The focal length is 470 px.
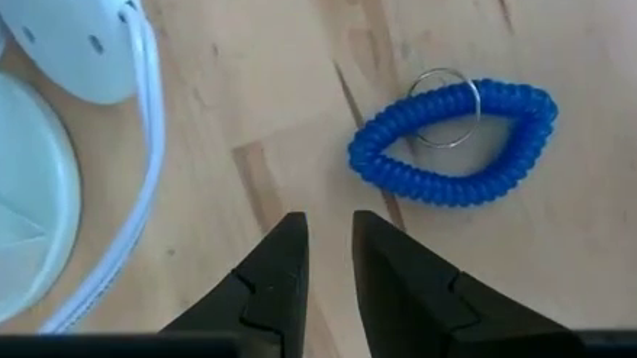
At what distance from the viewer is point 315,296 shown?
163mm

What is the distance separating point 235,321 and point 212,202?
109mm

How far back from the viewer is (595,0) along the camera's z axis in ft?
0.482

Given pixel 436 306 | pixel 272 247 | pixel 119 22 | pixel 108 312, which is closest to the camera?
pixel 436 306

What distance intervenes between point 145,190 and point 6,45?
0.097 meters

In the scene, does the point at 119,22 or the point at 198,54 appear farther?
the point at 198,54

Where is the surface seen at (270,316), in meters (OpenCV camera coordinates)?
(-0.006, 0.018, 0.063)

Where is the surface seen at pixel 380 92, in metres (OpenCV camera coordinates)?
(0.020, -0.029, 0.157)

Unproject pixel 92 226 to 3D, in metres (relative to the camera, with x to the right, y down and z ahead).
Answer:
(-0.085, 0.018, 0.175)

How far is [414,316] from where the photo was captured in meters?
0.067

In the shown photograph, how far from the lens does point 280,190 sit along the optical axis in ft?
0.537

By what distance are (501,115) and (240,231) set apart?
9.3 centimetres

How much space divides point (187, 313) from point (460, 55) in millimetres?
124

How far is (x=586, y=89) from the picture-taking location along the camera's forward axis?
0.488 ft

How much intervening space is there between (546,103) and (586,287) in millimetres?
59

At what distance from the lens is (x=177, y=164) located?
169 millimetres

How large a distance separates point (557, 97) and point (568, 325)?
0.071 meters

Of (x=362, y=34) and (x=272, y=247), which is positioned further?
(x=362, y=34)

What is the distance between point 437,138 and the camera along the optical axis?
0.507ft

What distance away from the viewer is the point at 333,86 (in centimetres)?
15.9

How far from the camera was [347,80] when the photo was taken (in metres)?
0.159

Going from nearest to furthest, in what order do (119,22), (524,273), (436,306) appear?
(436,306) < (119,22) < (524,273)
